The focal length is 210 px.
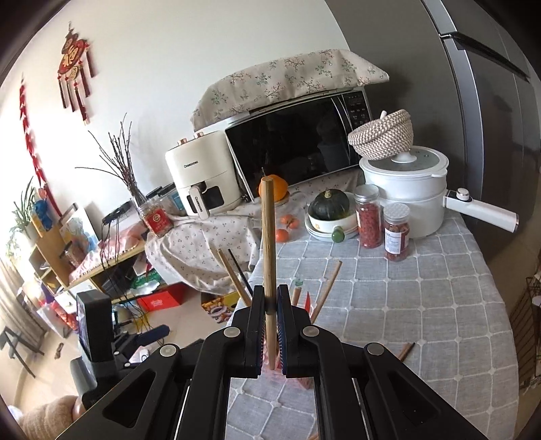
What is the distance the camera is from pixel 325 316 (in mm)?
373

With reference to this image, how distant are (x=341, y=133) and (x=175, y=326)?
1095 mm

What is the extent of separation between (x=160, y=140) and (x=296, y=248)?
0.797 metres

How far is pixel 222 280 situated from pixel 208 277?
0.059 meters

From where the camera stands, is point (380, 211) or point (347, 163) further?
point (347, 163)

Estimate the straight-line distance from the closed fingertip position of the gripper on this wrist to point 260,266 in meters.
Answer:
0.443

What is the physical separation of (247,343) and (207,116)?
558mm

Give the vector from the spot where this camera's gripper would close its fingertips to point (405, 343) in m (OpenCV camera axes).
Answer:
(0.221, 0.138, 0.132)

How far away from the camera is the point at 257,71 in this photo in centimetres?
43.5

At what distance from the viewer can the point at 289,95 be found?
0.482 m

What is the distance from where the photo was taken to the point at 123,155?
0.771 meters

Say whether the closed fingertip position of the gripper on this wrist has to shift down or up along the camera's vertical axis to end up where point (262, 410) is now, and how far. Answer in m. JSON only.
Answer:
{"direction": "down", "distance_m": 0.242}

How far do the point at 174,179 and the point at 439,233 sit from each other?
0.854 m

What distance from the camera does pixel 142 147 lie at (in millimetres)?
802

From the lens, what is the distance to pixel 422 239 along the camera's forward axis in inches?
16.30

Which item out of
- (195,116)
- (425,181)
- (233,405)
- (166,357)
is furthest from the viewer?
(195,116)

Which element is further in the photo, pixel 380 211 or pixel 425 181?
pixel 380 211

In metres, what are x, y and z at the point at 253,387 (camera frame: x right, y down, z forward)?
(-0.032, 0.258, 0.295)

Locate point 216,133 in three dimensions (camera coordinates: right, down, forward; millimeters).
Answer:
(-191, -361, 641)

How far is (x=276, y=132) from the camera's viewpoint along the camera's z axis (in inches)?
21.62

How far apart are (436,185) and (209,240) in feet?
2.291

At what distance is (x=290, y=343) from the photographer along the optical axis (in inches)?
2.88

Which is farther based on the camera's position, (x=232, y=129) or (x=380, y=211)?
(x=232, y=129)

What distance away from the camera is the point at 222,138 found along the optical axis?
0.660 metres

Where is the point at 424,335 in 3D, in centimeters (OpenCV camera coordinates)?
(25.6, 16.4, 25.2)

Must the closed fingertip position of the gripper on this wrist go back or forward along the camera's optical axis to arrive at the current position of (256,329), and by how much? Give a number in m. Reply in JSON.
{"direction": "back", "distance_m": 0.049}

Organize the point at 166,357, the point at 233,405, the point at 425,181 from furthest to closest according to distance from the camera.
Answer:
the point at 425,181, the point at 233,405, the point at 166,357
